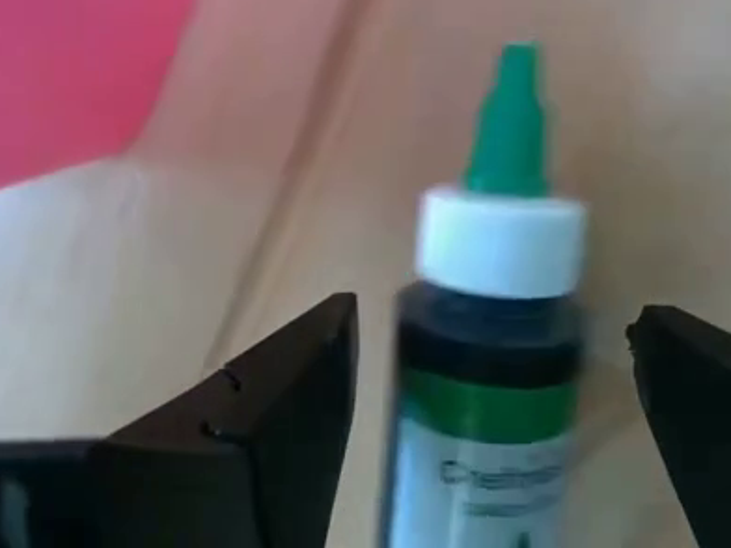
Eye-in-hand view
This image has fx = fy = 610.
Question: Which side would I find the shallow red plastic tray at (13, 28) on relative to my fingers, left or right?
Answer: Left

